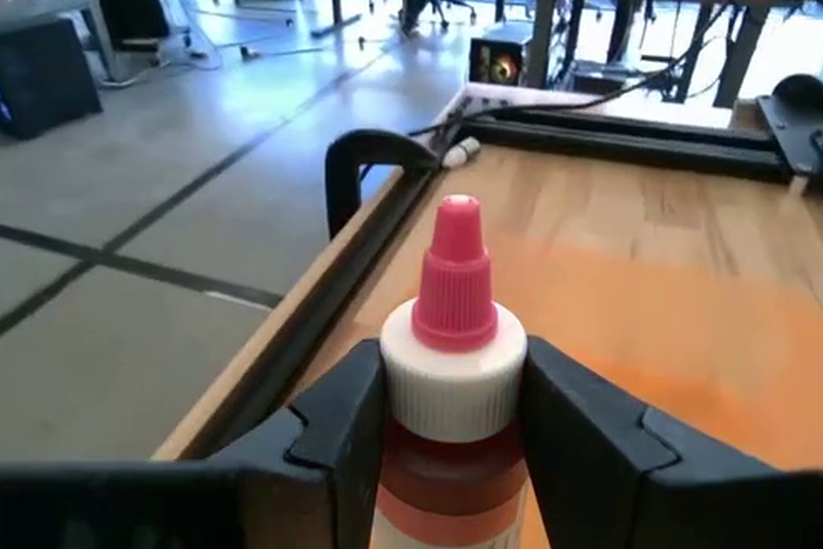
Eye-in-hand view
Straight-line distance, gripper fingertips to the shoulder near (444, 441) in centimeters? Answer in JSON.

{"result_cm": 1.9}

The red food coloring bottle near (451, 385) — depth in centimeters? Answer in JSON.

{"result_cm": 8.9}

